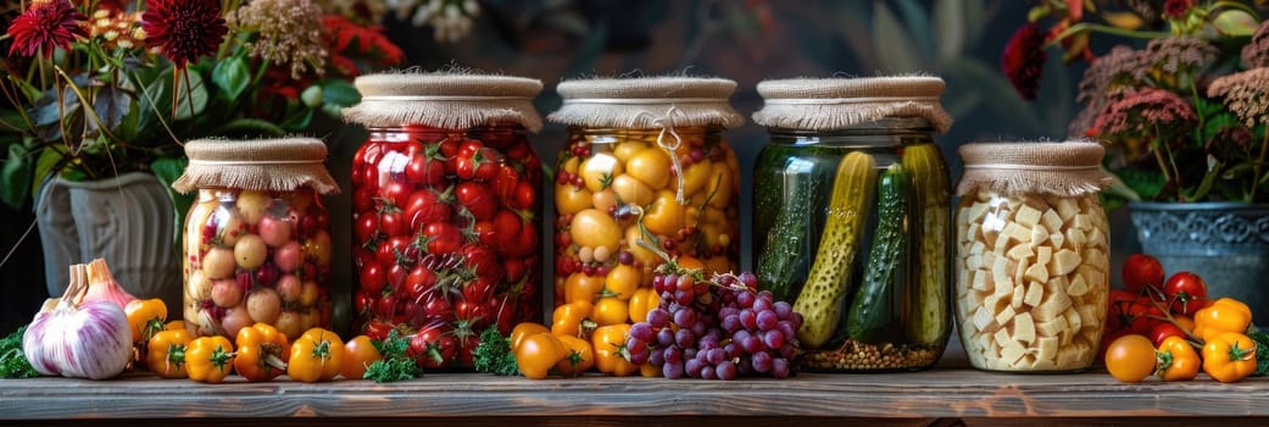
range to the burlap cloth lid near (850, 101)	1.171 m
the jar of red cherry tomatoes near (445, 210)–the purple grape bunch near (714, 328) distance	0.184 m
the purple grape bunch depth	1.157 m
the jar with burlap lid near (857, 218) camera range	1.174 m
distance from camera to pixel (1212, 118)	1.317 m
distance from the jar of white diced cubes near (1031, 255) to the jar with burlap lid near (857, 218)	0.109 m
